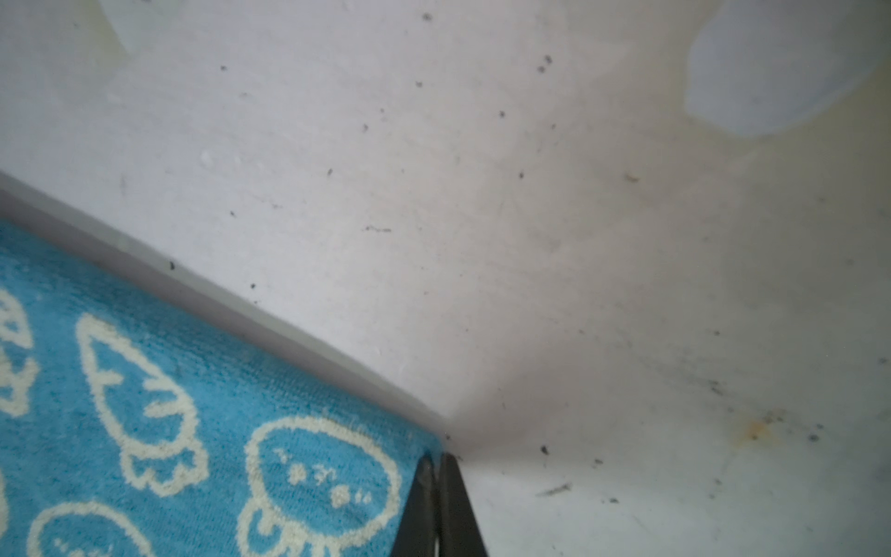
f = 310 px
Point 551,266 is 0.0 in above the table.
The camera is 3.5 in above the table.
